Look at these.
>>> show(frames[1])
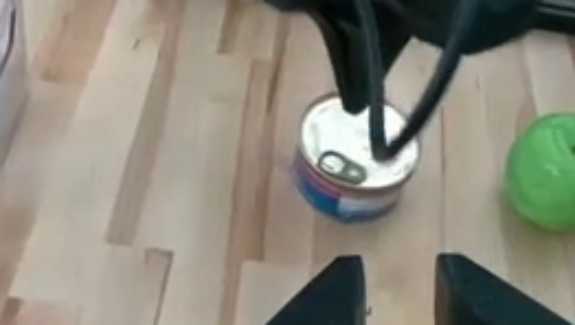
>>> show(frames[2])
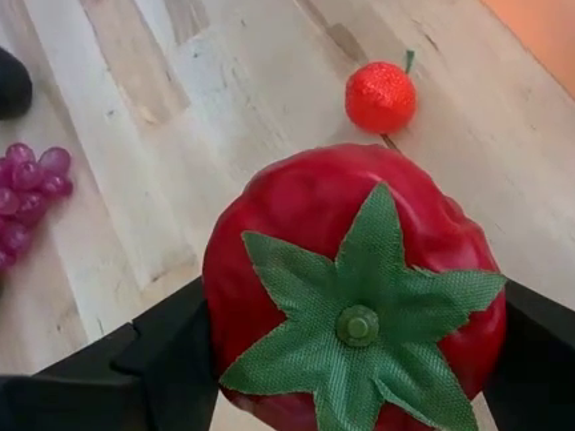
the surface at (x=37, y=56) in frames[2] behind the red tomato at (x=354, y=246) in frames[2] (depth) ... 290 mm
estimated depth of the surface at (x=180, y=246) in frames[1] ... 458 mm
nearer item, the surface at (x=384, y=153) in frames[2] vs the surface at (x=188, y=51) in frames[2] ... the surface at (x=384, y=153) in frames[2]
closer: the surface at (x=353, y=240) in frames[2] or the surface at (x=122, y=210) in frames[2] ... the surface at (x=353, y=240) in frames[2]
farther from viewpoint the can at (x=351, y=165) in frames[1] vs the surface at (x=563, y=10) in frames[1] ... the surface at (x=563, y=10) in frames[1]
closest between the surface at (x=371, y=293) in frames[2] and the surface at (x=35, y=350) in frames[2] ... the surface at (x=371, y=293) in frames[2]
